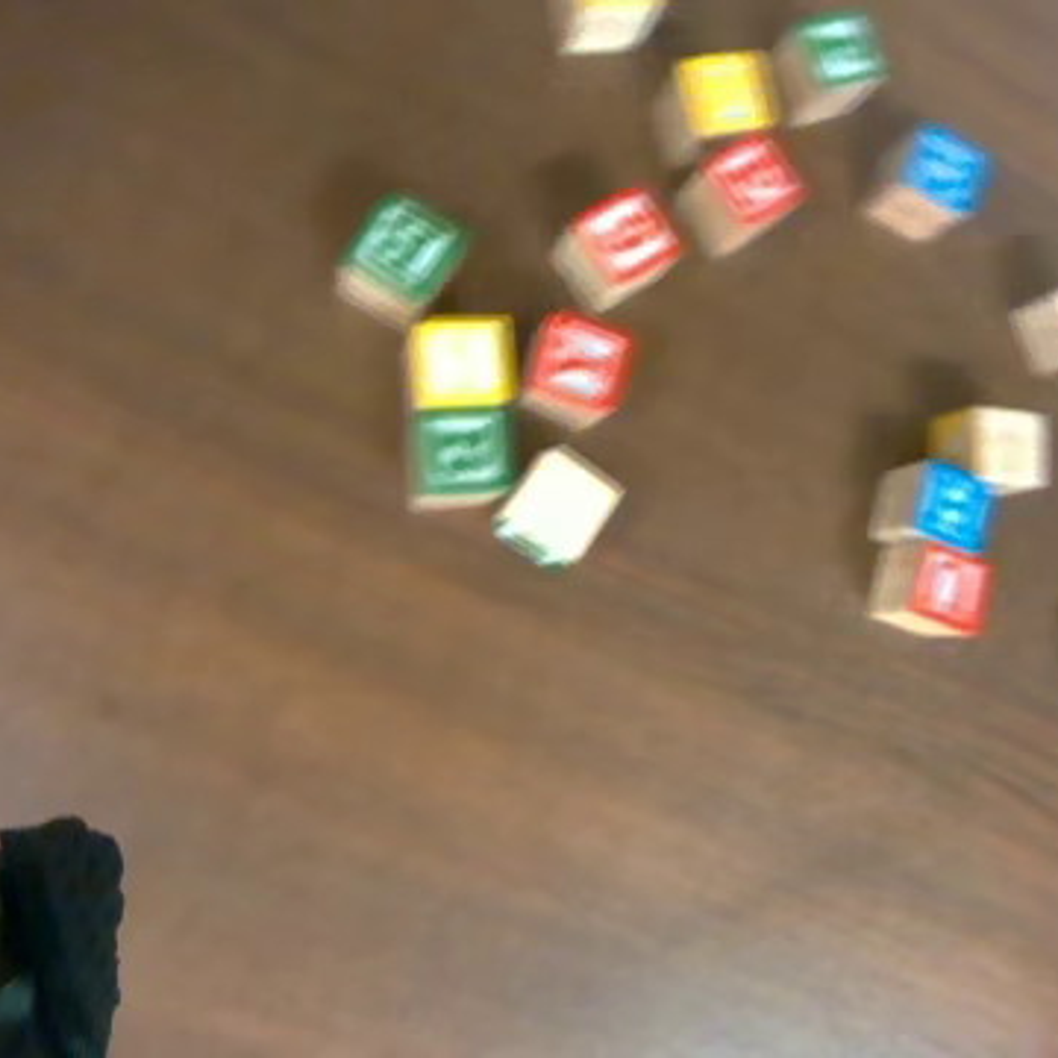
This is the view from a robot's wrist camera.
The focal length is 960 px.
Measured from the camera, the yellow cube at pixel x=456, y=342 is 0.331 m away.
The physical width of the yellow cube at pixel x=456, y=342 comes out to 0.035 m.
Width-wise, the red cube at pixel x=580, y=351 comes in at 0.035 m.
Along the camera's viewing axis, the red cube at pixel x=580, y=351 is 0.341 m out.
A string stretched from the red cube at pixel x=580, y=351 to the yellow cube at pixel x=456, y=342 would measure 0.044 m.
